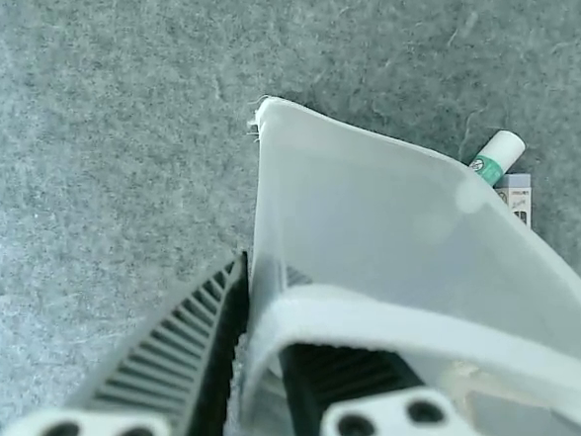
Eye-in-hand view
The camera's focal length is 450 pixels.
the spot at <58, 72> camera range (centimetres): 28.0
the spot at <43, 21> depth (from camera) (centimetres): 27.8
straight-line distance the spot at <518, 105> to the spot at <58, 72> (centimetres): 29.7
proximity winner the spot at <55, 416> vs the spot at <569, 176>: spot at <55, 416>
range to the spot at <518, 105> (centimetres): 29.7
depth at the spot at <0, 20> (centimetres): 27.5
